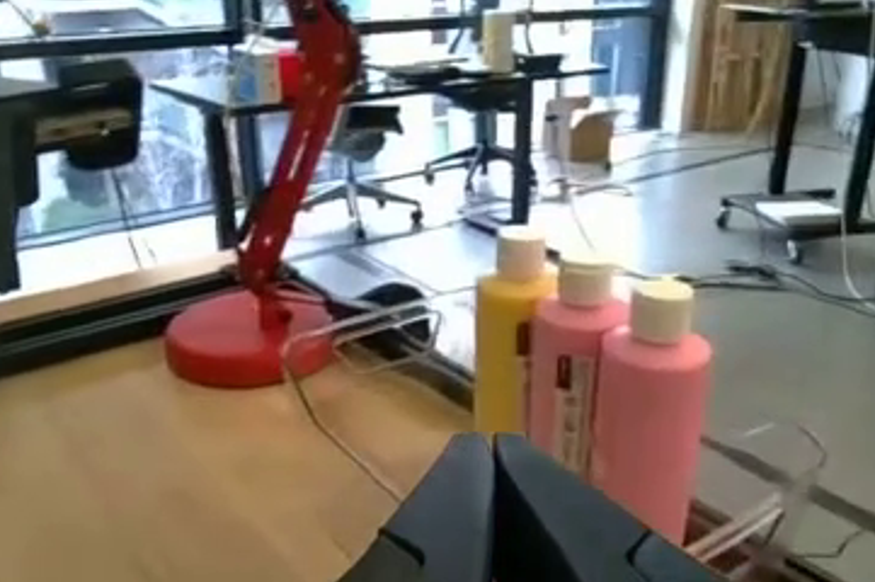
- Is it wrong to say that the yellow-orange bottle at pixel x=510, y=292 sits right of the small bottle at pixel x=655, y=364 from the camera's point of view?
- yes
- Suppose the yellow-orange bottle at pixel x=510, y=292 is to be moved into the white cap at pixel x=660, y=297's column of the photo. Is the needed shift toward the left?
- no
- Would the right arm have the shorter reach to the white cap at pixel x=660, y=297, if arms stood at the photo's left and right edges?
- yes
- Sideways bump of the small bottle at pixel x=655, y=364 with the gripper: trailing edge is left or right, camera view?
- left
